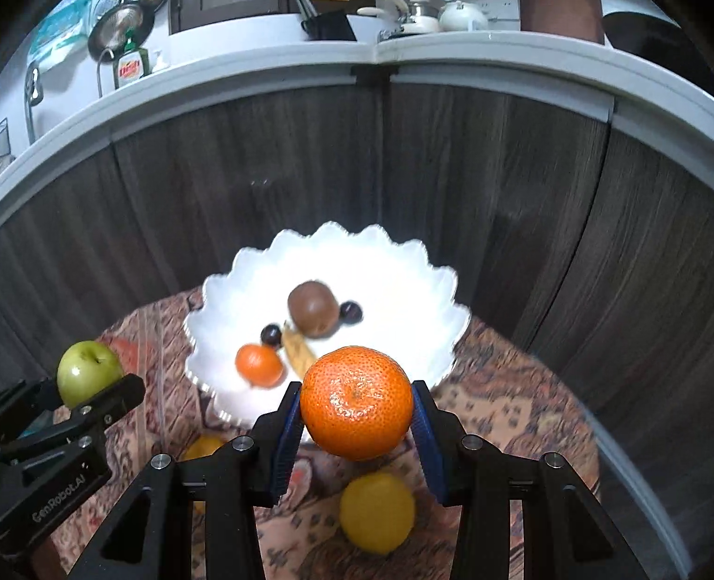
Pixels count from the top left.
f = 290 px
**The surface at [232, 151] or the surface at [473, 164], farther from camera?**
The surface at [232, 151]

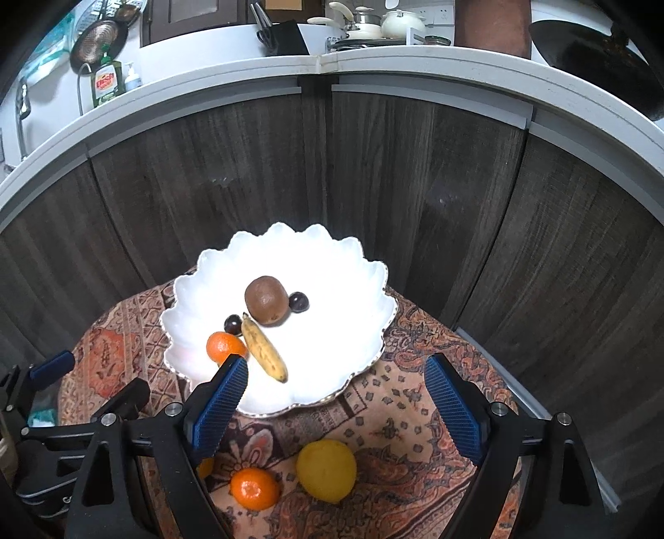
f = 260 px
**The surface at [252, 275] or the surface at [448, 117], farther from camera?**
The surface at [252, 275]

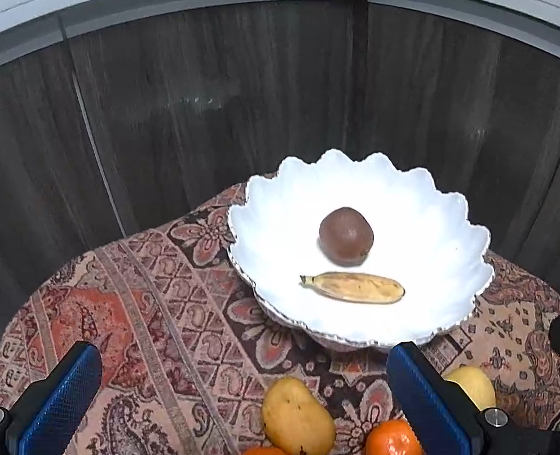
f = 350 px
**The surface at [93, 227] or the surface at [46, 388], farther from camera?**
The surface at [93, 227]

